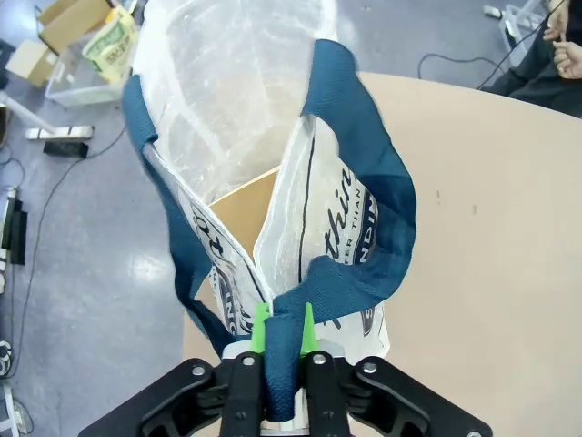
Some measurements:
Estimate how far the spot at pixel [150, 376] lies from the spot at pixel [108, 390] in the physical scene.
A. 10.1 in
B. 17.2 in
A
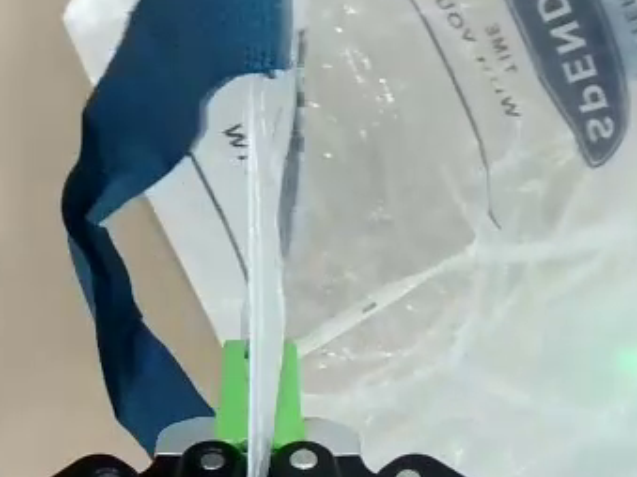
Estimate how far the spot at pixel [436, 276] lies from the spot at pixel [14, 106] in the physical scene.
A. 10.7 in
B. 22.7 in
A
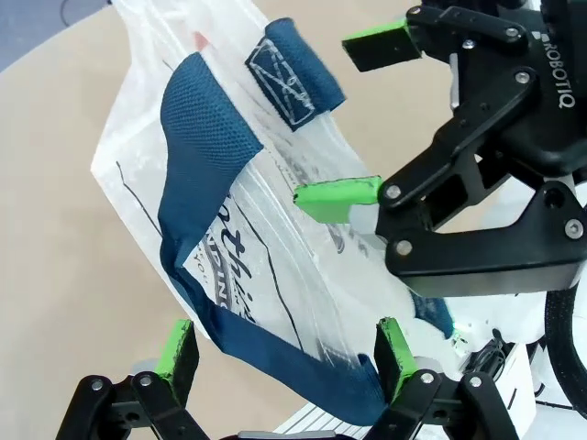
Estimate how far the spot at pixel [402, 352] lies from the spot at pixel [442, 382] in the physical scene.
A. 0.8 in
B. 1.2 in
A
